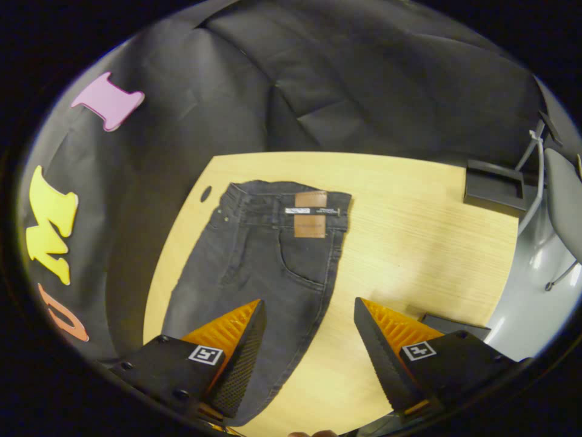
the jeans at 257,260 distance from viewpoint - 249 mm.
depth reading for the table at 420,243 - 156 mm.
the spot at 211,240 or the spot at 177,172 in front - The spot at 211,240.
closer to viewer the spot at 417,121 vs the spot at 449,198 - The spot at 449,198.
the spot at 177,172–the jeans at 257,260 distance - 510 mm.
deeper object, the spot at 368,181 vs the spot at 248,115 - The spot at 248,115.
